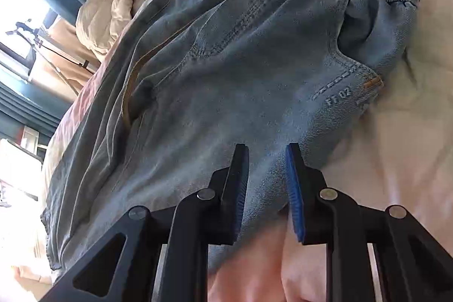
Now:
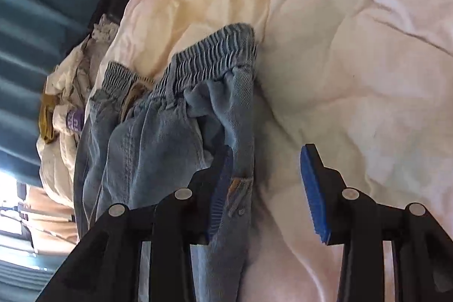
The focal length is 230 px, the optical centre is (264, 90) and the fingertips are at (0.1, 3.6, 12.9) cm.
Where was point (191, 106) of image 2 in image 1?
[355, 6]
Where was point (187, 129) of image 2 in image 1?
[335, 20]
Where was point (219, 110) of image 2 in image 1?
[386, 21]
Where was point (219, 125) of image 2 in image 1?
[366, 33]
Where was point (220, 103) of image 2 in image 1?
[387, 17]
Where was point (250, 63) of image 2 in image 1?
[416, 8]
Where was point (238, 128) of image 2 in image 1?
[398, 41]
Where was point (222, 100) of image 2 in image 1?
[390, 17]
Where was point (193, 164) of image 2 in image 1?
[324, 51]
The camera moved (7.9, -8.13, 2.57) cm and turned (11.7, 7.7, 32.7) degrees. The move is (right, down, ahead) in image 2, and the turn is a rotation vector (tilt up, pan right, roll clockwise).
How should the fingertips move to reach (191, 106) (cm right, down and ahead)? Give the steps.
Same point in image 1: (355, 6)
Lens distortion: large, but it mostly cancels out here
With the camera's turn undone = (355, 6) rotated by (-11.7, -7.7, -32.7) degrees = (277, 32)
Parallax in x = 277 − 191 = 86 px
Pixels from centre = 277 − 264 = 13 px
Depth = (focal length × move right − pixels from centre × move ahead) / parallax = (230 × 7.9 − 13 × 2.57) / 86 = (1817 − 33.41) / 86 = 1783.59 / 86 = 20.7 cm
Right of the camera ≈ -6.8 cm
Down from the camera ≈ 1.5 cm
From the fingertips = (right, down, depth) − fingertips = (-6.8, 1.5, 20.7) − (0.1, 3.6, 12.9) = (-6.9, -2.1, 7.8) cm
Would closing now pinch that exact spot? no
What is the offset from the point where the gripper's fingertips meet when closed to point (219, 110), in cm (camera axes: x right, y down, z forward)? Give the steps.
Same point in image 1: (386, 21)
Lens distortion: too large to triangulate
Depth by eye ≈ 17.7 cm
Right of the camera = (x − centre x) × depth / focal length = (219 − 264) × 17.7 / 230 = -3.5 cm
Down from the camera = (y − centre y) × depth / focal length = (110 − 90) × 17.7 / 230 = 1.5 cm
From the fingertips = (right, down, depth) − fingertips = (-3.5, 1.5, 17.7) − (0.1, 3.6, 12.9) = (-3.6, -2.1, 4.8) cm
Would closing now pinch that exact spot? no
